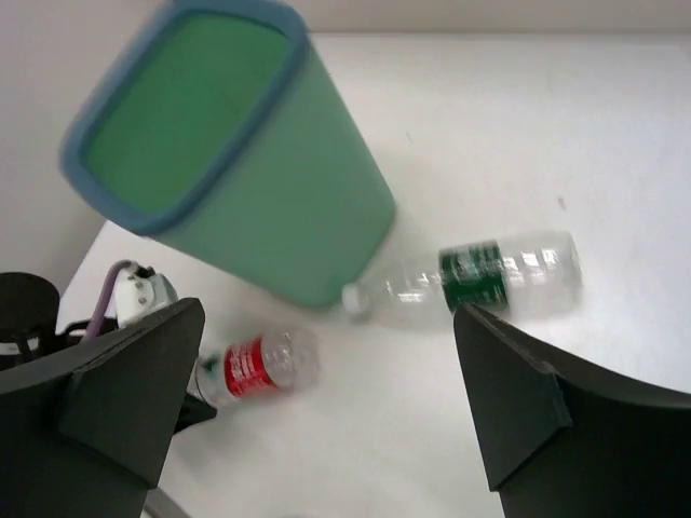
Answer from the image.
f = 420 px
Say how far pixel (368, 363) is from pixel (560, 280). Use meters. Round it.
around 0.21 meters
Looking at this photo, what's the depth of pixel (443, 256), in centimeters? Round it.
around 41 centimeters
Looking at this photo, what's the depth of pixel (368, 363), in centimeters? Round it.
around 46 centimeters
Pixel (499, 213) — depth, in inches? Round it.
around 18 inches
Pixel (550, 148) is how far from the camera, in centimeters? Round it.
around 46 centimeters
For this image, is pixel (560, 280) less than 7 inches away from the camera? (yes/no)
no
